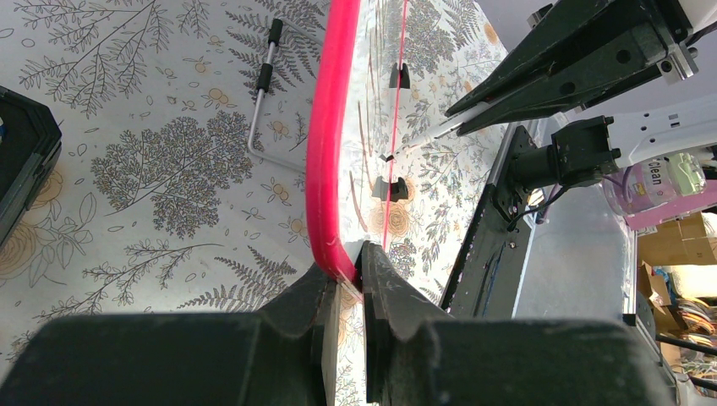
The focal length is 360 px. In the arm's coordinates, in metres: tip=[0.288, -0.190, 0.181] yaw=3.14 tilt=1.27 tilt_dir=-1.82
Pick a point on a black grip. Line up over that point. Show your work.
Black grip: at (277, 24)
Spot straight below the gripper: (221, 284)
Error right in the picture ~ 0.019 m
Error up in the picture ~ 0.248 m
Picture right, in the arm's axes = (cos(yaw), sin(yaw)) = (cos(3.14), sin(3.14)) = (-1.000, 0.002)
Picture up, in the arm's axes = (-sin(yaw), cos(yaw)) = (-0.002, -1.000)
Move = error right * picture right + error up * picture up = 0.019 * (-1.000, 0.002) + 0.248 * (-0.002, -1.000) = (-0.019, -0.248) m
Target = tip + move = (0.288, -0.190) + (-0.019, -0.248) = (0.269, -0.438) m
Distance to move = sqrt((-0.019)**2 + (-0.248)**2) = 0.249 m
Lined up to begin with (within 0.02 m)? 0.249 >= 0.02, so no
